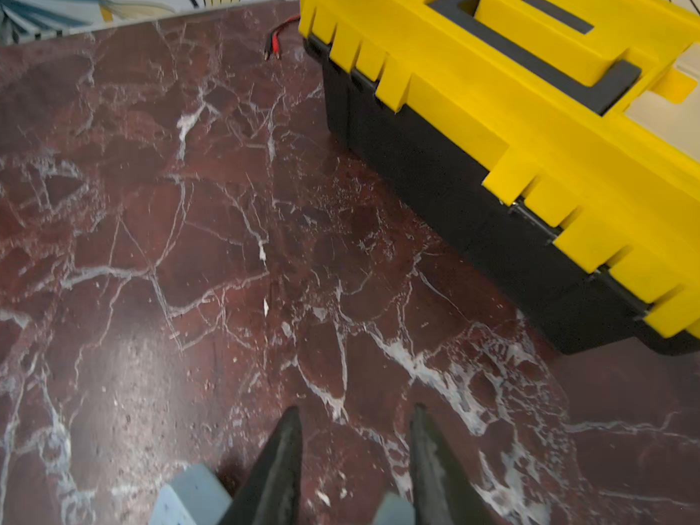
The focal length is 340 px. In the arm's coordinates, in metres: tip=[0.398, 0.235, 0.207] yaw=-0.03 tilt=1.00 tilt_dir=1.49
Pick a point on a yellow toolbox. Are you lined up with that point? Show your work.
Yellow toolbox: at (610, 147)
Where the gripper would land, going straight down: (332, 435)
Error right in the picture ≈ 0.127 m
Error up in the picture ≈ 0.114 m
Picture right, in the arm's axes = (cos(yaw), sin(yaw)) = (cos(-0.03), sin(-0.03)) = (1.000, -0.030)
Picture up, in the arm's axes = (-sin(yaw), cos(yaw)) = (0.030, 1.000)
Move = error right × picture right + error up × picture up = 0.127 × (1.000, -0.030) + 0.114 × (0.030, 1.000) = (0.130, 0.110) m
Target = tip + move = (0.398, 0.235) + (0.130, 0.110) = (0.528, 0.345) m
Distance to move = √(0.130² + 0.110²) = 0.170 m
Lined up (within 0.02 m)? 0.170 ≥ 0.02, so no
